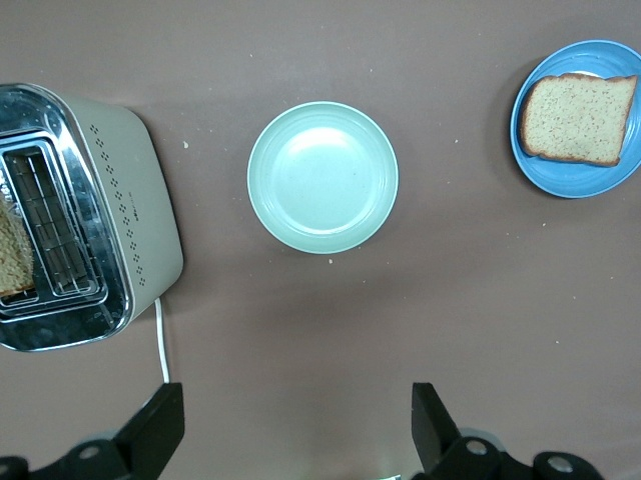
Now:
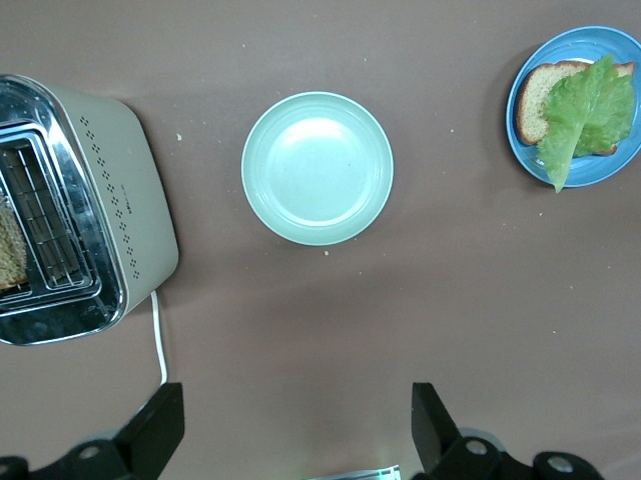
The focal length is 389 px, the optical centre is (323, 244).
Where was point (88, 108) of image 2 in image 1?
[98, 116]
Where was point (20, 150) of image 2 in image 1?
[30, 157]
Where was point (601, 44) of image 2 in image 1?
[604, 57]
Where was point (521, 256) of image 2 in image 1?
[524, 266]
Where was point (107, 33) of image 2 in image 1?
[116, 42]
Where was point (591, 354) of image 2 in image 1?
[594, 365]
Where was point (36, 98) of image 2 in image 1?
[48, 106]
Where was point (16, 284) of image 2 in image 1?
[22, 290]
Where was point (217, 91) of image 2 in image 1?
[224, 100]
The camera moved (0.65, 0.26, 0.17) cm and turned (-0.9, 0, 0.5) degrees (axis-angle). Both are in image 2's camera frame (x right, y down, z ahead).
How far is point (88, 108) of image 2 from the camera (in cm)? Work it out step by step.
Same point in image 1: (98, 116)
Lens distortion: small
Corrected for the turn = (98, 116) rotated by (0.9, 0, -0.5) degrees = (96, 111)
Shift in x = 96 − 88 = 8 px, too small to triangulate
Depth by eye ≈ 38.1 cm
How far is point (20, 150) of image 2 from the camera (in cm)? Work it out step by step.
Same point in image 1: (30, 157)
Lens distortion: small
Corrected for the turn = (30, 157) rotated by (0.9, 0, -0.5) degrees = (28, 153)
Shift in x = 28 − 20 = 8 px, too small to triangulate
Depth by eye ≈ 35.8 cm
